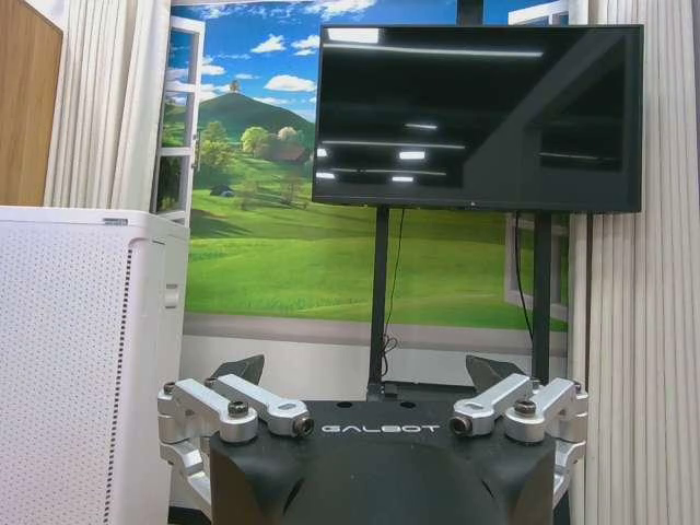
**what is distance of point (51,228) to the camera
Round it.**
Around 1.11 metres.

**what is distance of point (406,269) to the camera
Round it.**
Around 1.52 metres.

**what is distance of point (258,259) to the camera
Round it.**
Around 1.59 metres.

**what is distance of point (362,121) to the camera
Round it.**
Around 1.30 metres.

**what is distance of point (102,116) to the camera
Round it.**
Around 1.54 metres.

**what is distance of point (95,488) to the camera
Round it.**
Around 1.05 metres.

